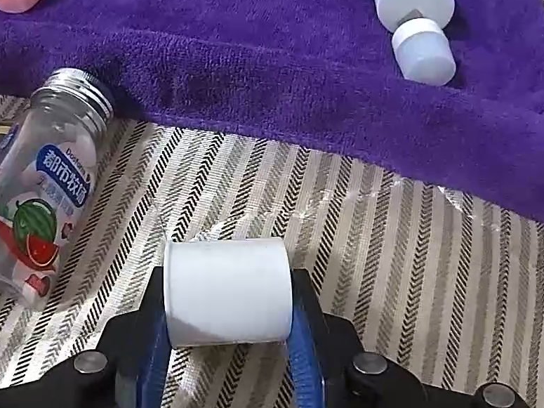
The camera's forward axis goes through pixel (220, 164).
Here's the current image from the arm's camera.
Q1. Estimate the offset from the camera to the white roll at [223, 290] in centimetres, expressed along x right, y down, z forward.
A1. (-0.2, 2.8, 10.0)

